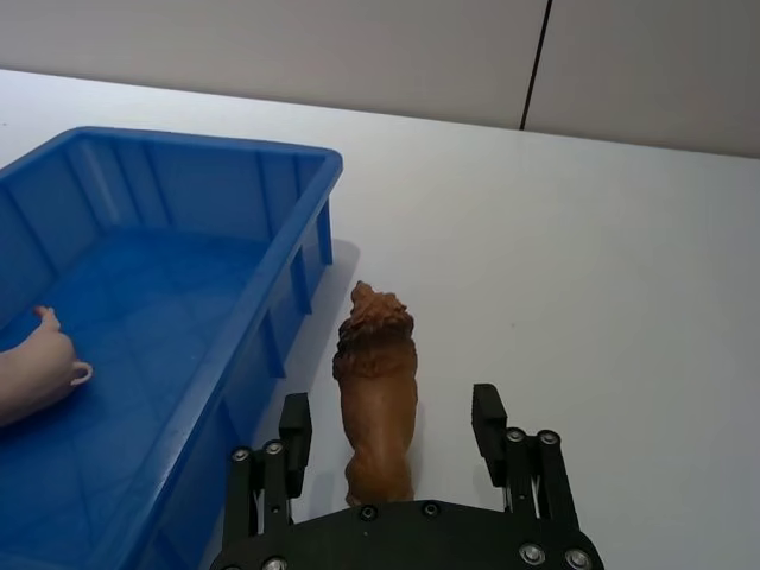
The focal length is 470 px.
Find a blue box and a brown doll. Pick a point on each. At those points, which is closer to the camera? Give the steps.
Blue box: at (178, 252), depth ≈ 31.2 cm
Brown doll: at (375, 356), depth ≈ 17.6 cm
Compare the depths: 17.6 < 31.2
Answer: brown doll
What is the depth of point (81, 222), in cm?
30.0
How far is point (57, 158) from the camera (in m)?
0.277
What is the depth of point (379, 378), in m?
0.175
